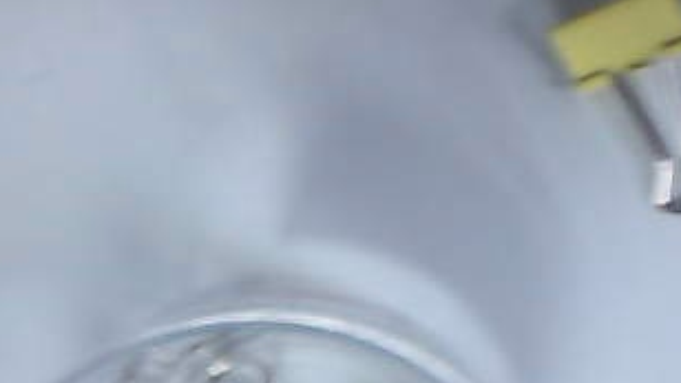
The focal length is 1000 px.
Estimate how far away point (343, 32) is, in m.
0.21
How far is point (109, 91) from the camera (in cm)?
20.9
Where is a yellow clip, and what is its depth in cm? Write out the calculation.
Location: (640, 29)
Endpoints: (610, 5), (637, 66)
Apparent span = sqrt((637 - 610)^2 + (66 - 5)^2) = 67 px
Actual span ≈ 1.3 cm
Depth = focal length * actual span / apparent span = 1000 * 1.3 / 67 = 19.4 cm
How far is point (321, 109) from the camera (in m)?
0.21
